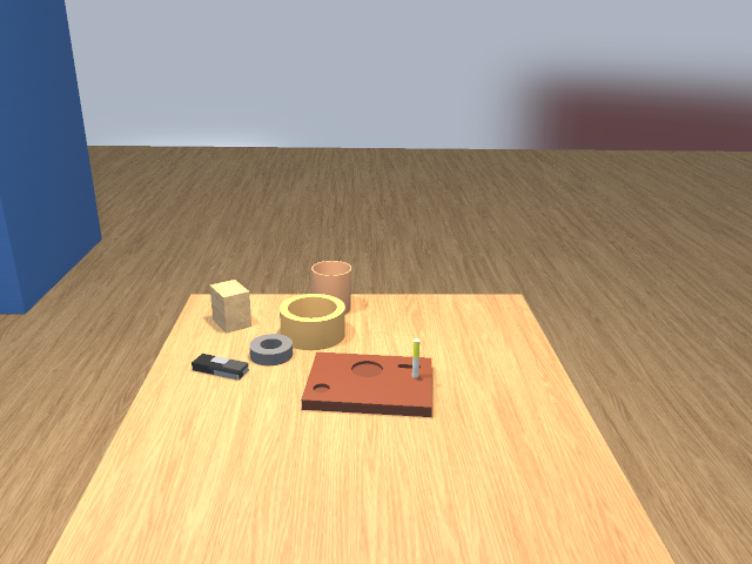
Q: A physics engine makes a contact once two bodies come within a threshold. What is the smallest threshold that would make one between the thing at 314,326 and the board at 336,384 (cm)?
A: 3.2
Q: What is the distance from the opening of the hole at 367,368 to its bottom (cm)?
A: 0.5
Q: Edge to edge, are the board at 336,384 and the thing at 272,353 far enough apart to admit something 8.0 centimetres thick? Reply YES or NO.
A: NO
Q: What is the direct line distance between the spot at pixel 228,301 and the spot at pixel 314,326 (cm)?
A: 14.8
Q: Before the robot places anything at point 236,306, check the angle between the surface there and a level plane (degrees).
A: 90
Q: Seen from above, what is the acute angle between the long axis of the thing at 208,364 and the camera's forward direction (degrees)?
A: 71
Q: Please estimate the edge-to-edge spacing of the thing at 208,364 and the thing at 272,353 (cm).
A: 2.1
